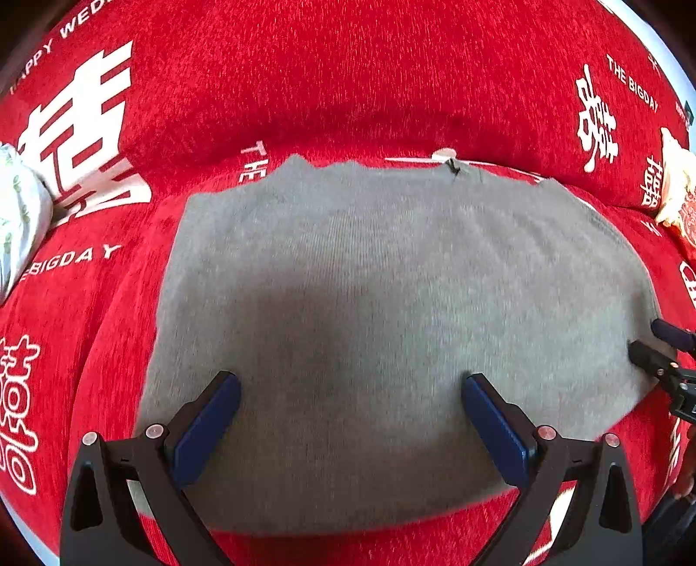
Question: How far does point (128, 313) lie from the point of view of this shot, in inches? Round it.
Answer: 6 in

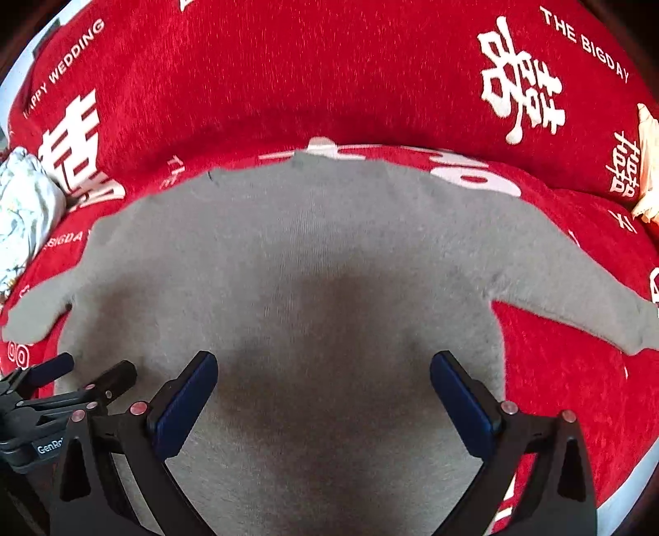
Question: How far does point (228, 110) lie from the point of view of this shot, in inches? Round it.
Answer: 10 in

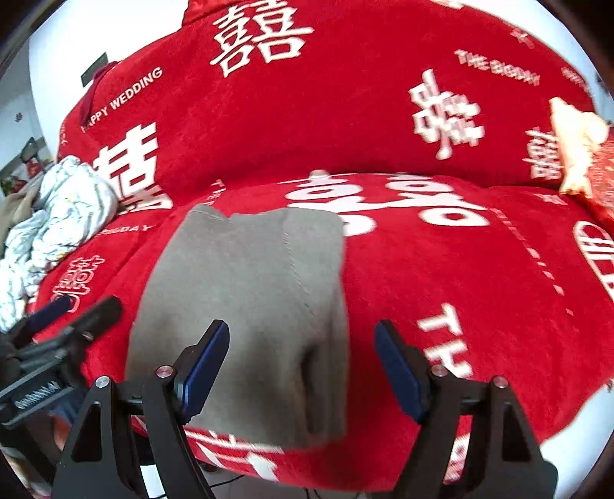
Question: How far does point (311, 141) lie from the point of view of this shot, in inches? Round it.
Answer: 17 in

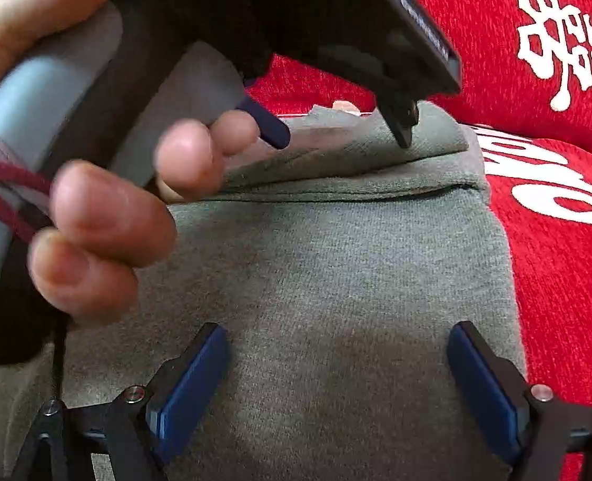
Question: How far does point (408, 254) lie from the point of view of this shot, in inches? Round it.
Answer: 6 in

